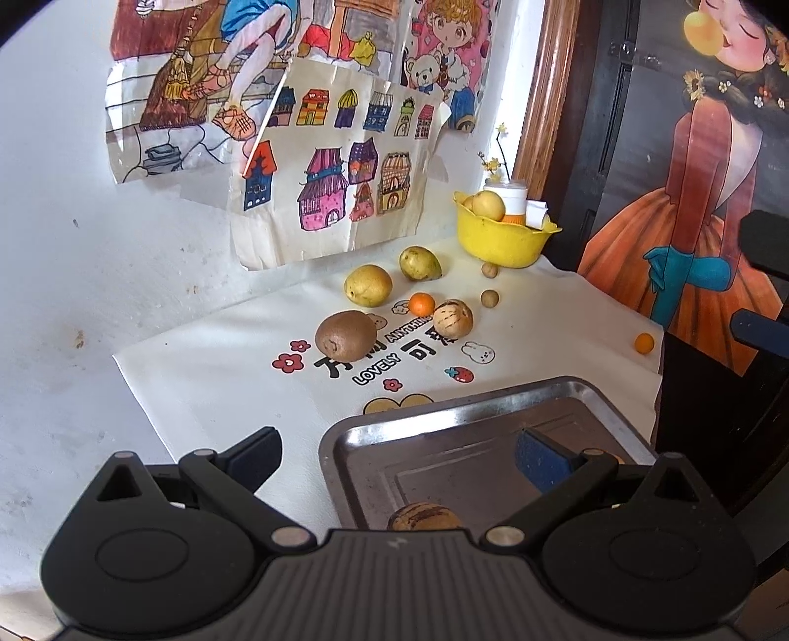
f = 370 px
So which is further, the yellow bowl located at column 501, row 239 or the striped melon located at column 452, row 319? The yellow bowl is further away.
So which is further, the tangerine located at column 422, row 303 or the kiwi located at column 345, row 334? The tangerine is further away.
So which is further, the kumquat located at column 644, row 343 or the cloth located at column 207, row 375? The kumquat is further away.
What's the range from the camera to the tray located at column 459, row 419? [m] Depth: 0.321 metres.
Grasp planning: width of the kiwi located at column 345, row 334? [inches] 2.4 inches wide.
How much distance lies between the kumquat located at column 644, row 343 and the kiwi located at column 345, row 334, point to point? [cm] 46.8 centimetres or so.
